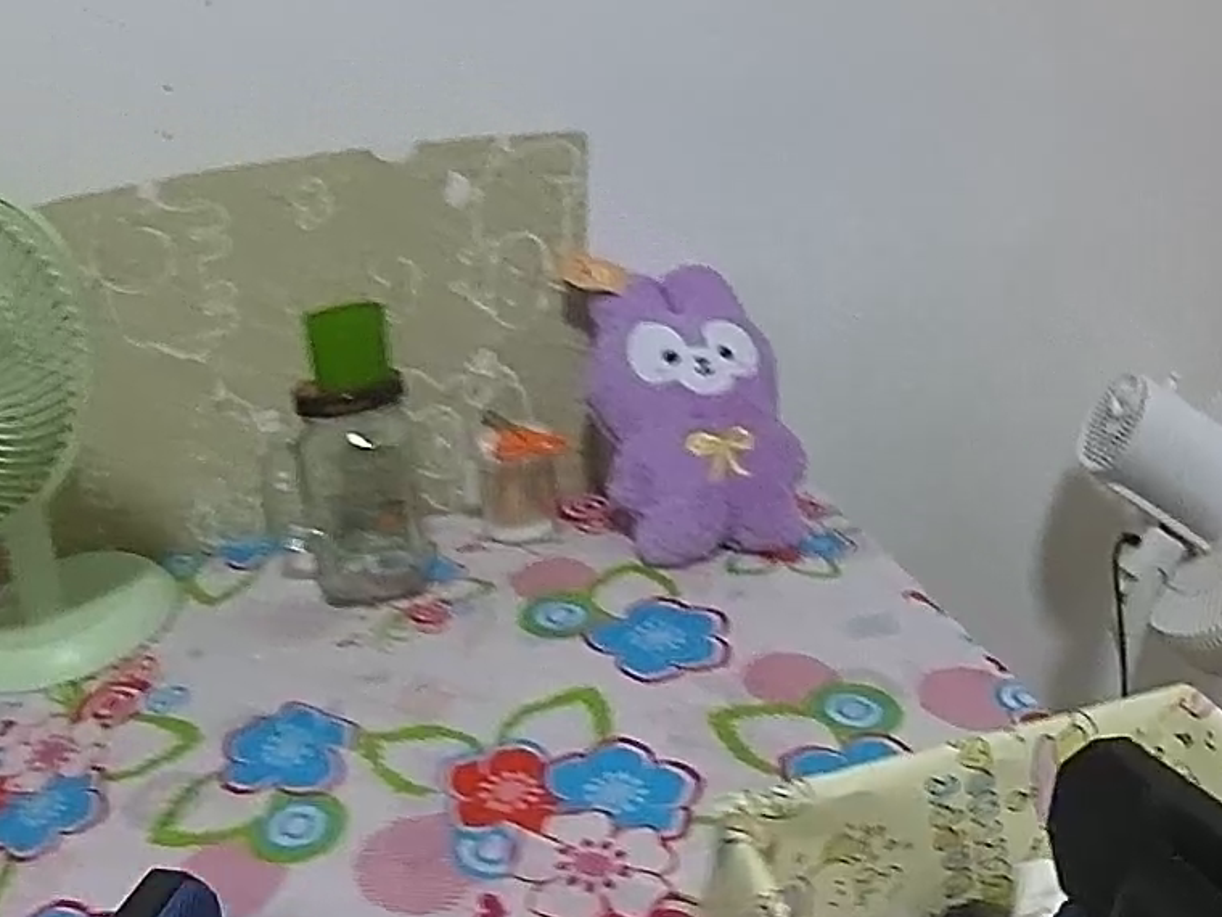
> Along the horizontal axis of the image, is the pale yellow cartoon-print fabric bin located at (934, 826) left or right of the purple plush bunny?
a. left
b. right
b
> If a person carried the purple plush bunny to the pale yellow cartoon-print fabric bin located at (934, 826), would they be moving it farther from the camera or closer to the camera?
a. farther
b. closer
b
> To reach the pale yellow cartoon-print fabric bin located at (934, 826), which vertical direction in the picture must the purple plush bunny travel?
a. up
b. down
b
> From this view, does the purple plush bunny appear narrower than 20cm?
a. Yes
b. No
a
